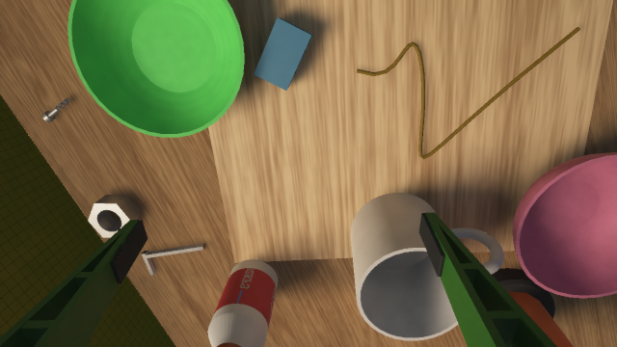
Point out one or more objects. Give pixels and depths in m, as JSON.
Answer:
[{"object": "block", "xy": [282, 53], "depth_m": 0.295}, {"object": "hex key", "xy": [166, 253], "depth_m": 0.394}, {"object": "mug", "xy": [404, 278], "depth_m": 0.372}, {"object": "bolt", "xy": [56, 110], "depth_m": 0.342}, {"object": "bowl", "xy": [158, 61], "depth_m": 0.322}, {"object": "bottle", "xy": [245, 306], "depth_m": 0.332}]

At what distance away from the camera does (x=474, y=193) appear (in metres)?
0.354

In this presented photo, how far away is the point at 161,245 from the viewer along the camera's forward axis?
399 millimetres

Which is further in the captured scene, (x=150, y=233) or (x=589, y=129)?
(x=150, y=233)

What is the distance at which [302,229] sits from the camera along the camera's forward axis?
0.380m

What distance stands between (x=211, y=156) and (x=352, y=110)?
0.141 metres

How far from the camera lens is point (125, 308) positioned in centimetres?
71.9

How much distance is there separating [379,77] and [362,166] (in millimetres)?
83

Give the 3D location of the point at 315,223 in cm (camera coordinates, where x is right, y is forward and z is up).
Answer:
(0.7, 37.6, -5.0)

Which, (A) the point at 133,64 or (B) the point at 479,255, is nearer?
(A) the point at 133,64

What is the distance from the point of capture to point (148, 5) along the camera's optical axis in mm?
304

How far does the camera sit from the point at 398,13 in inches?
11.82

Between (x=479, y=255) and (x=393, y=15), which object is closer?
(x=393, y=15)

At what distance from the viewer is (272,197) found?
1.209 feet

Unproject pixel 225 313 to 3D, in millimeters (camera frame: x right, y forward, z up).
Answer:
(-73, 325, -123)

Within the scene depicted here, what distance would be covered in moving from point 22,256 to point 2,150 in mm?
175

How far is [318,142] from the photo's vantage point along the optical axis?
345 millimetres

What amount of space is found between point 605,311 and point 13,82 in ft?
2.095
